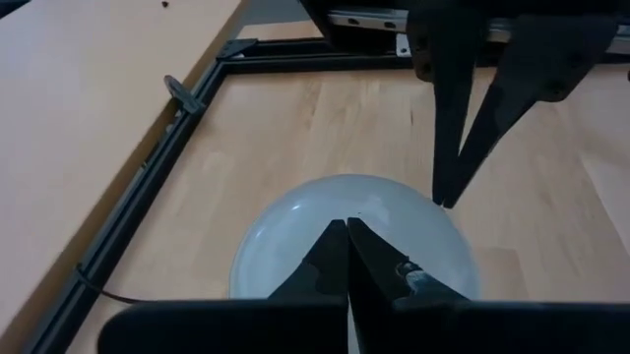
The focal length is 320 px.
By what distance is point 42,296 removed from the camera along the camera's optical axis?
0.294 m

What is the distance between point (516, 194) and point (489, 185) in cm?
2.4

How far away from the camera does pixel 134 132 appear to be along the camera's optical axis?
402mm

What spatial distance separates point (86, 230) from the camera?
0.323 metres

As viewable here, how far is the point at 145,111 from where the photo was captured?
42.5 cm

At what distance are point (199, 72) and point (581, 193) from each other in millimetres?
492

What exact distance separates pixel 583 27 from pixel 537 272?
20.3cm

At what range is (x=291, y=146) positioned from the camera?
377mm

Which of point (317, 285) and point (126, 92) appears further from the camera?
point (126, 92)

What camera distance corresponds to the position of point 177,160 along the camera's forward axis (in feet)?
1.275

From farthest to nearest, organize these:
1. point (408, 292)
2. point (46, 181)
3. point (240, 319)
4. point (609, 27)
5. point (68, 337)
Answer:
point (46, 181)
point (68, 337)
point (609, 27)
point (408, 292)
point (240, 319)

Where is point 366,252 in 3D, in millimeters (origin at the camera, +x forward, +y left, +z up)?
(79, -12, -18)

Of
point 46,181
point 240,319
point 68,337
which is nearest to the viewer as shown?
point 240,319

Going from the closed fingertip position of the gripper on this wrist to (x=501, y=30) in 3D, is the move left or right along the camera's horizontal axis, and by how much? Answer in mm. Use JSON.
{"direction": "right", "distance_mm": 69}

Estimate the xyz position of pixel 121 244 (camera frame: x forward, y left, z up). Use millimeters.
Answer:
(319, 198, -65)

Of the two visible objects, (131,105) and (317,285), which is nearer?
(317,285)

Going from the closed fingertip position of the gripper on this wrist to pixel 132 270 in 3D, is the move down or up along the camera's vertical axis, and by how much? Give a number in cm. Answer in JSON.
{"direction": "down", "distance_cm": 6.9}

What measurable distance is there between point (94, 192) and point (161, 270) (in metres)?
0.132

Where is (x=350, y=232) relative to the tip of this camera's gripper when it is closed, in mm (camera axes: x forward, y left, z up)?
(-17, 0, 4)

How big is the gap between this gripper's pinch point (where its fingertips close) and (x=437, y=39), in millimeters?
100

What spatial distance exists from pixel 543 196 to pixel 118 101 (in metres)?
0.532

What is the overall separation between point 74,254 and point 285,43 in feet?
1.233

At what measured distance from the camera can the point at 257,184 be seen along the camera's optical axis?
0.350 m

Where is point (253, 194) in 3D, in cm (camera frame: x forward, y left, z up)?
(34.3, 6.8, -1.5)

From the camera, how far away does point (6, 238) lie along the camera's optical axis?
32.7 centimetres

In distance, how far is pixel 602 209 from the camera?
281 millimetres

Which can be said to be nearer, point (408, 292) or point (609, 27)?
point (408, 292)
